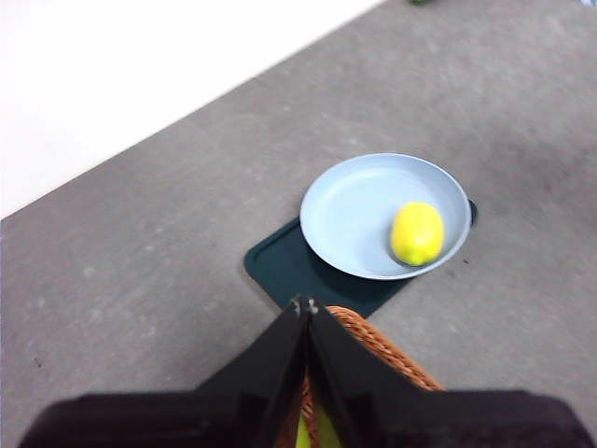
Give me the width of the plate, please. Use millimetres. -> Roughly 203 millimetres
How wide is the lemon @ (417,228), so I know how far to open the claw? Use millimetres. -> Roughly 56 millimetres
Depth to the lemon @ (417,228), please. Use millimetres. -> Roughly 456 millimetres
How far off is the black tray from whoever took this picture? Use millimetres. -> Roughly 518 millimetres
